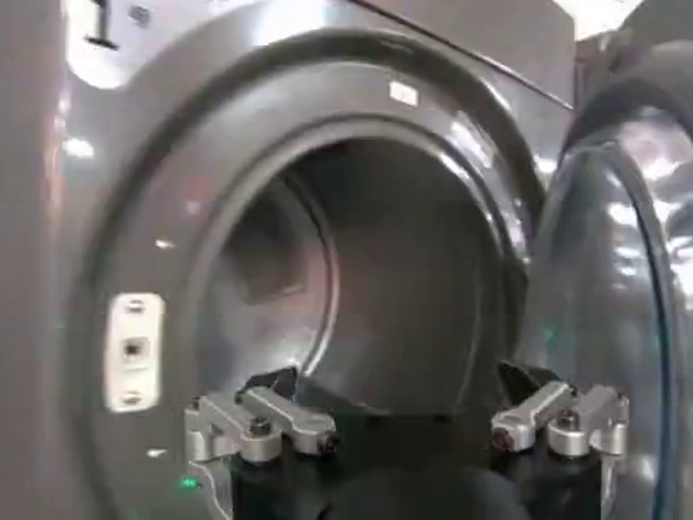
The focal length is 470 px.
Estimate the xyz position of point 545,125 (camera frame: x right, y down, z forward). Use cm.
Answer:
(26.2, -17.7, 59.5)

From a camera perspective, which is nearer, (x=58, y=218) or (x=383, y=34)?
(x=58, y=218)

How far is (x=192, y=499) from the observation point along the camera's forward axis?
0.357 meters

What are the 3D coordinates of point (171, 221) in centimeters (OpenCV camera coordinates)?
(-12.6, -2.8, 35.0)

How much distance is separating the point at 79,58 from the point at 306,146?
0.582 feet

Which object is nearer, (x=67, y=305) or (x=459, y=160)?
(x=67, y=305)

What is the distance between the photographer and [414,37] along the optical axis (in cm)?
46.4

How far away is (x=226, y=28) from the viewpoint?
0.359m

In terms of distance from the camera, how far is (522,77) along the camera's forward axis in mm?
569

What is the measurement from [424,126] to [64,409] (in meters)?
0.410

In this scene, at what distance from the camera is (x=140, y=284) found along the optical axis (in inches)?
13.32

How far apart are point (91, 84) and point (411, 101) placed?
29.8 cm

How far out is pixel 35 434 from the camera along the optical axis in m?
0.303

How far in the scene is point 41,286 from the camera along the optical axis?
30.4 centimetres

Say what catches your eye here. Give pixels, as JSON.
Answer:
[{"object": "dark drum", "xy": [354, 270]}]

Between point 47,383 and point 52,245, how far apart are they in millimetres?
87

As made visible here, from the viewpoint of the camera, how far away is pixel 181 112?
13.54 inches
